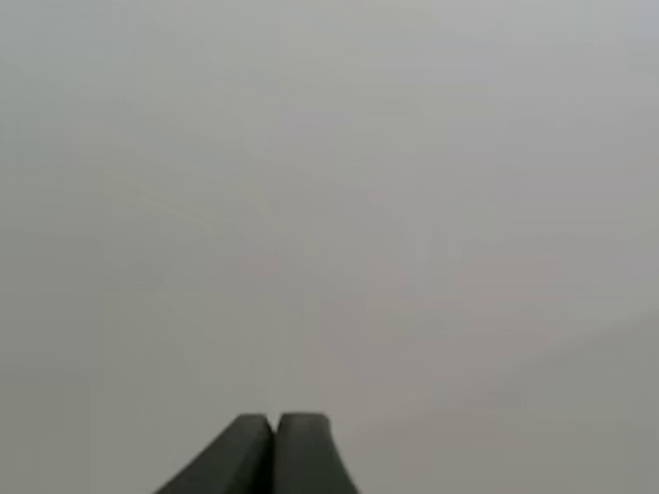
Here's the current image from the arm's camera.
the spot at 349,133 depth estimate: 33.7 cm
the spot at 115,290 range from camera: 35.9 cm
est. distance the spot at 525,301 to the spot at 17,78: 24.0 cm
distance from camera to the spot at 525,301: 35.2 cm
